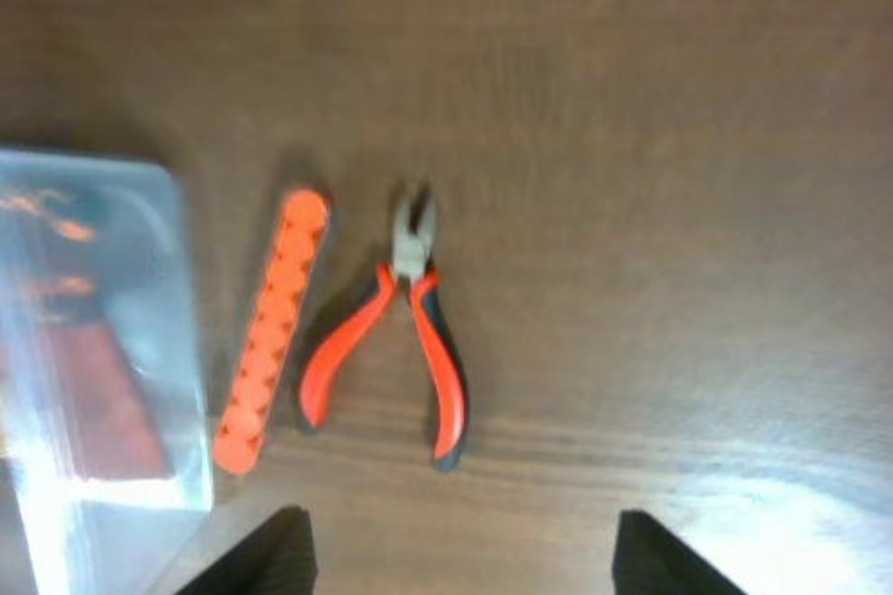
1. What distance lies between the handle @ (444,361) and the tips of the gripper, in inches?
roughly 5.5 in
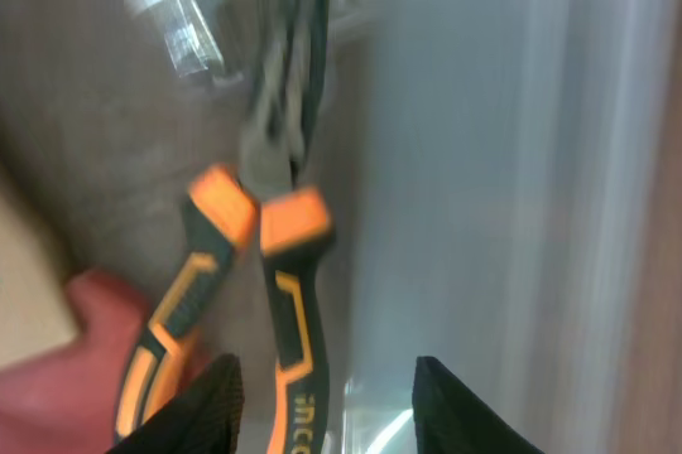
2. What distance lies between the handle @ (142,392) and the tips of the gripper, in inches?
roughly 2.2 in
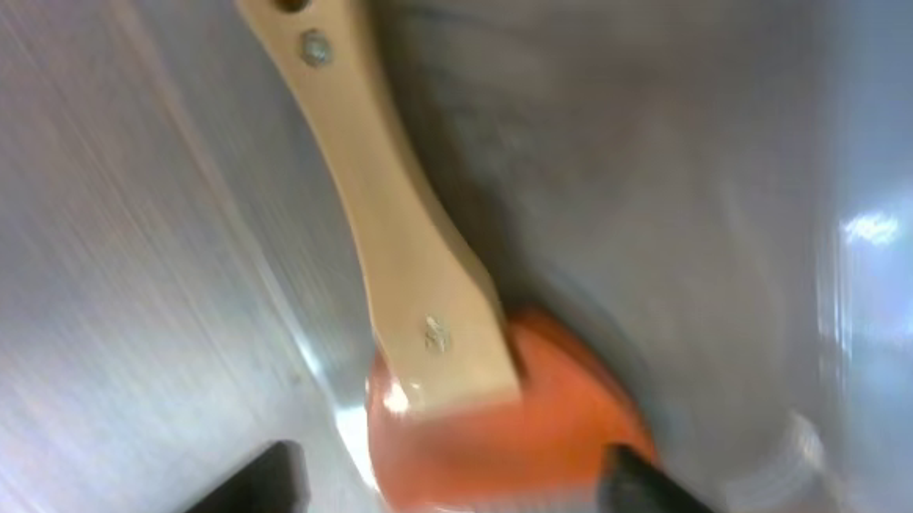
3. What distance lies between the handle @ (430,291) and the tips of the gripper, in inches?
roughly 2.0 in
